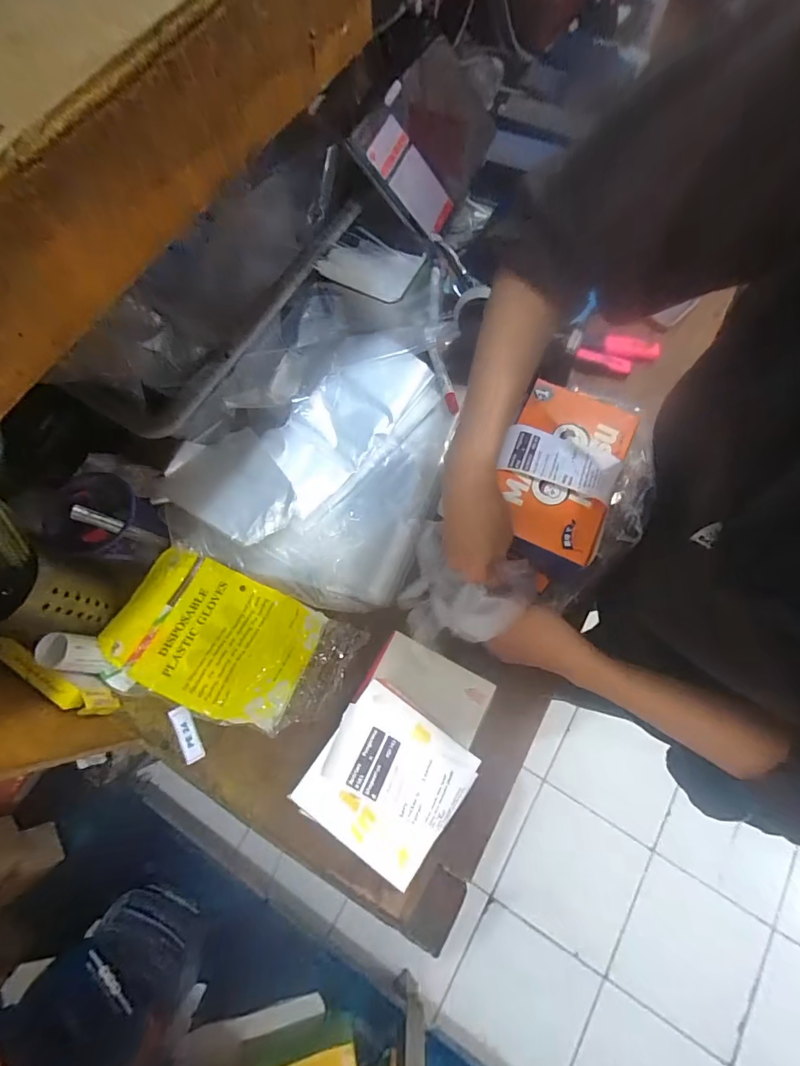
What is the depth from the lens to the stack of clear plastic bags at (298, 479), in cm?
53.4
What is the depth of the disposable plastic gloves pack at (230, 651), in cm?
47.2
